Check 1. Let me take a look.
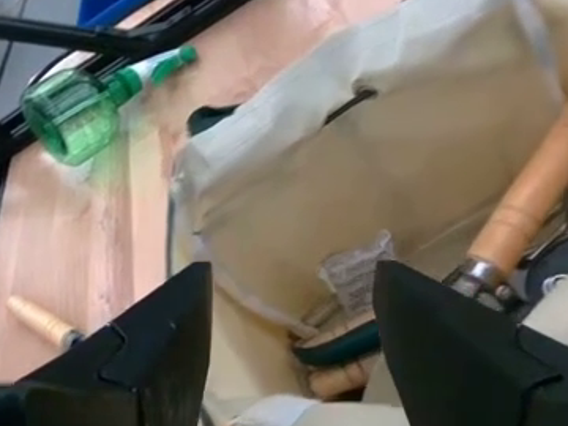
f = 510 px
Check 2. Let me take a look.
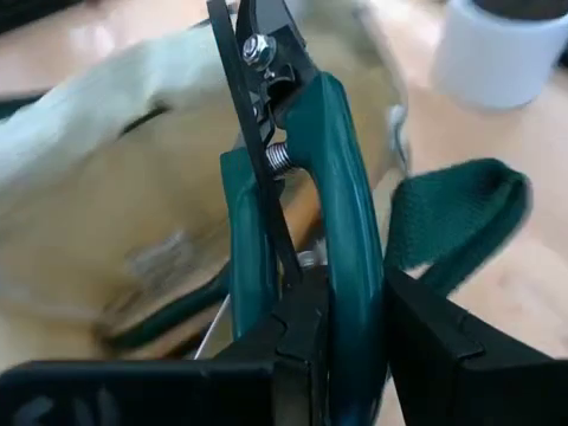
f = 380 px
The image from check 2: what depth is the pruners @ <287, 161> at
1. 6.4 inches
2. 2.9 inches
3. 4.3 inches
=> 3. 4.3 inches
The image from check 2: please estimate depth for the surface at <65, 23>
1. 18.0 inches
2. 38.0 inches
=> 1. 18.0 inches
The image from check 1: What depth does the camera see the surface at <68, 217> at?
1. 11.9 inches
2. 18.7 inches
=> 2. 18.7 inches
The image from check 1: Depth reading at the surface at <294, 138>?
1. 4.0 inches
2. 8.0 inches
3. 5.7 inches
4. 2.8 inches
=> 2. 8.0 inches
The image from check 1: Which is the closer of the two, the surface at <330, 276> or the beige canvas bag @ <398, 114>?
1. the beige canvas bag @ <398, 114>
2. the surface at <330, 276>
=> 1. the beige canvas bag @ <398, 114>
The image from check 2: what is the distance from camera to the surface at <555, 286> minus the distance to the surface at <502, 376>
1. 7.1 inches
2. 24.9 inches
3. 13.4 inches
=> 1. 7.1 inches
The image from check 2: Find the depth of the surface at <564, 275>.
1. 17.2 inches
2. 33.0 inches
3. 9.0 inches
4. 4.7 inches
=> 3. 9.0 inches
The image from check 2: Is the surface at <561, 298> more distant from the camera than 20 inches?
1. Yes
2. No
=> 2. No
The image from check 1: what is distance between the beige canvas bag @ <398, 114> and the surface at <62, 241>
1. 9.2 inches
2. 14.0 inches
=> 2. 14.0 inches
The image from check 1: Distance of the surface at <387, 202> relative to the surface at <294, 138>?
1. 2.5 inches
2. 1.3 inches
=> 1. 2.5 inches
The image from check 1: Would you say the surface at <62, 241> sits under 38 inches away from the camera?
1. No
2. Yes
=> 2. Yes
